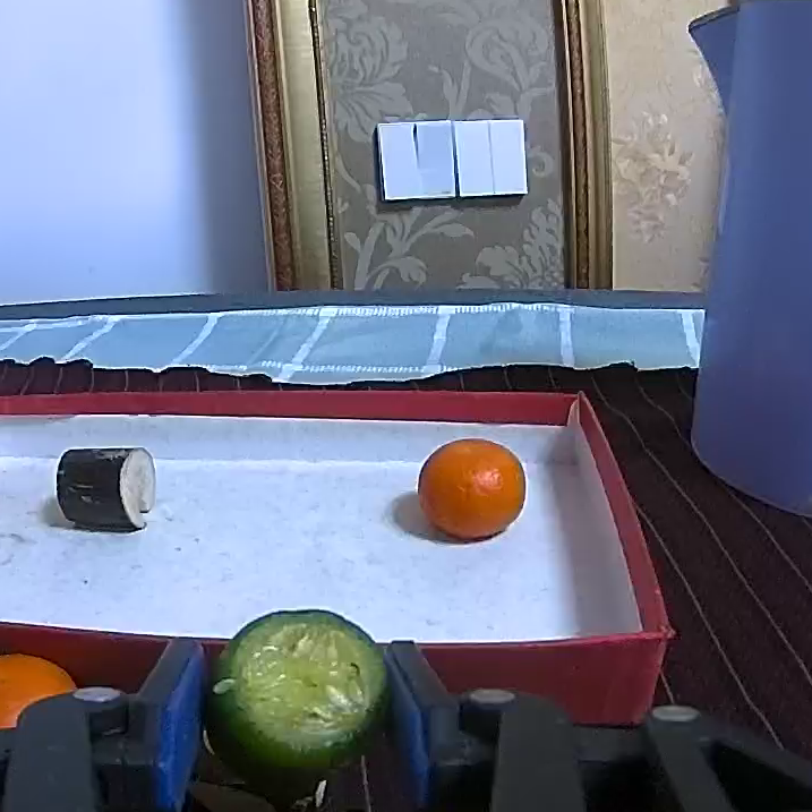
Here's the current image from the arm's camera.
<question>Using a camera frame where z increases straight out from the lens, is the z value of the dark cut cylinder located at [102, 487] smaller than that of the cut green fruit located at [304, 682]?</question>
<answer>No</answer>
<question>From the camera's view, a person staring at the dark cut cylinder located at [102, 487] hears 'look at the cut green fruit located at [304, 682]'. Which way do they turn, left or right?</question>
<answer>Right</answer>
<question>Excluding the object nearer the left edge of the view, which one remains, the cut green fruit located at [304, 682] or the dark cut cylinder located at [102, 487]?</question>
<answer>The cut green fruit</answer>
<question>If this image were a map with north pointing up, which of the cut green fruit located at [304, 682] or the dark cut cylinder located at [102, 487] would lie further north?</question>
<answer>The dark cut cylinder</answer>
